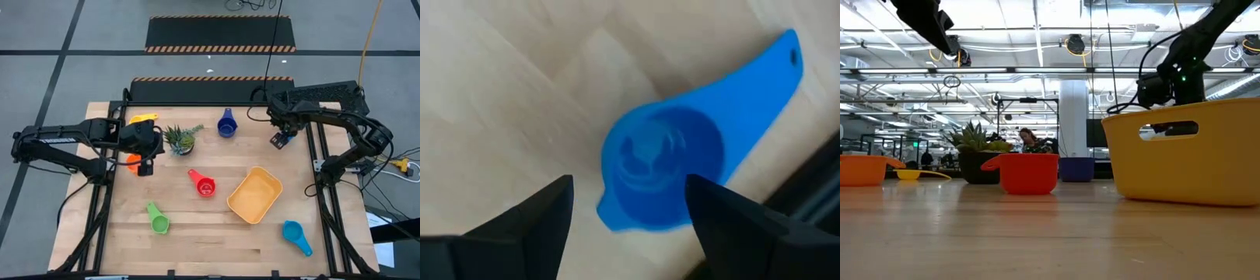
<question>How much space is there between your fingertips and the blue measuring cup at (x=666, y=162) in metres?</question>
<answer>0.037 m</answer>
